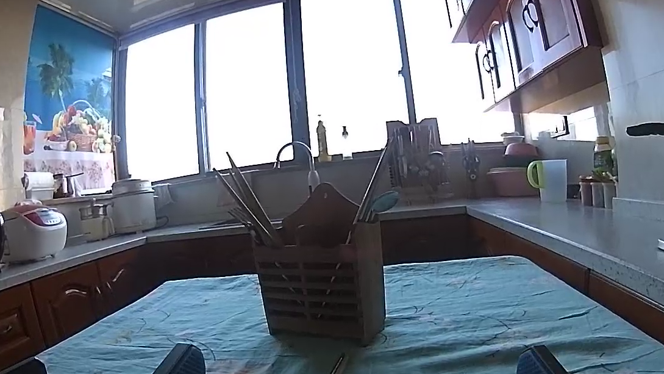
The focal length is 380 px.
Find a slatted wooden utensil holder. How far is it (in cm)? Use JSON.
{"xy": [321, 285], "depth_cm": 42.3}
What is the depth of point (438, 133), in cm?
187.6
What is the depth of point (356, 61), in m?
2.085
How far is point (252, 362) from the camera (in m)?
0.385
